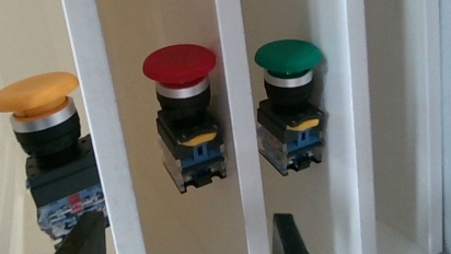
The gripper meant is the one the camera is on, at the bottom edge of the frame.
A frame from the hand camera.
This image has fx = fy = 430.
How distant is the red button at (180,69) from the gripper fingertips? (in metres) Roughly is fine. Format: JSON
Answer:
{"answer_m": 0.09}
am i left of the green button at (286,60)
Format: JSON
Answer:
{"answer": true}
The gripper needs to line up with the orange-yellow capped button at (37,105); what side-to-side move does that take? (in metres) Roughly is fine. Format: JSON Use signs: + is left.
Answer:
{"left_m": 0.07}
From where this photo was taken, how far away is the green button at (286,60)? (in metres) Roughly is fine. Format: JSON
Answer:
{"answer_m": 0.24}
